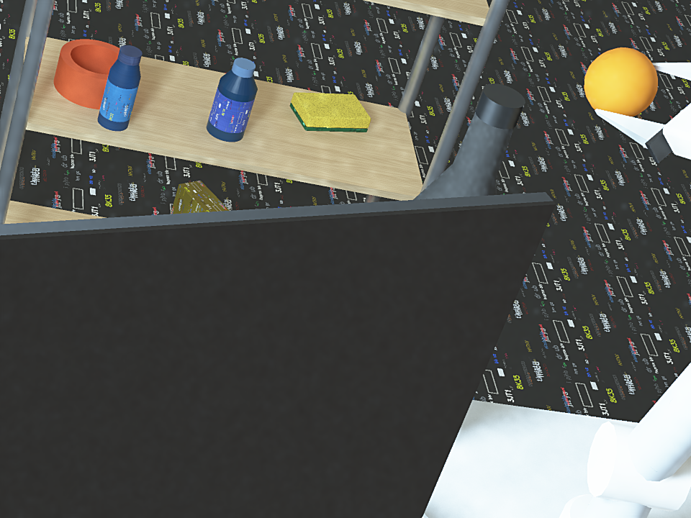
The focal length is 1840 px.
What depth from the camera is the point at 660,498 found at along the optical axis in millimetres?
1282

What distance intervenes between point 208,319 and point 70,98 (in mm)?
1870

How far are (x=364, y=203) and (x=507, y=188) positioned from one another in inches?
102.35

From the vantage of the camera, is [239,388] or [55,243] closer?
[55,243]

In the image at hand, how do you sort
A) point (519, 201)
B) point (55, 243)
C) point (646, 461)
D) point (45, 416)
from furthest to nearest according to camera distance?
point (646, 461) → point (519, 201) → point (45, 416) → point (55, 243)

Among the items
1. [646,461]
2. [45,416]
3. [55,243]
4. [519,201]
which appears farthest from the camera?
[646,461]

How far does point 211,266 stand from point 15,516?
12.6cm

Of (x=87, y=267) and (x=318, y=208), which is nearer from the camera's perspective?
(x=87, y=267)

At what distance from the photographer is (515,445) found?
143.2 cm

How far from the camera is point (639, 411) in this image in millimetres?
2828

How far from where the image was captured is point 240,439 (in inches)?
28.55

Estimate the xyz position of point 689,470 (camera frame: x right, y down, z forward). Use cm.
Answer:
(23.9, 14.7, 127.9)

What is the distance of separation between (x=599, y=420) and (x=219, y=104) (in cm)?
113.8

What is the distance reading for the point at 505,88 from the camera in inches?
49.06

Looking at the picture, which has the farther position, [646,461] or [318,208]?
[646,461]

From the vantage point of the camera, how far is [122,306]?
64.8 cm

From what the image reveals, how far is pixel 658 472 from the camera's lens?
1.26 metres

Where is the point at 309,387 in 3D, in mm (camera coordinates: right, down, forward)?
(-14, 51, 725)

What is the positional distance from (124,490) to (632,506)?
65.4cm

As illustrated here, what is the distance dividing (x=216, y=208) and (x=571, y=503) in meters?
1.32

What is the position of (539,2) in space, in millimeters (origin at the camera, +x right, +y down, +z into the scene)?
(417, -551, 3949)

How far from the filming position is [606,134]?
354.1 cm

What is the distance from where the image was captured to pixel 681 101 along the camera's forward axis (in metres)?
3.76
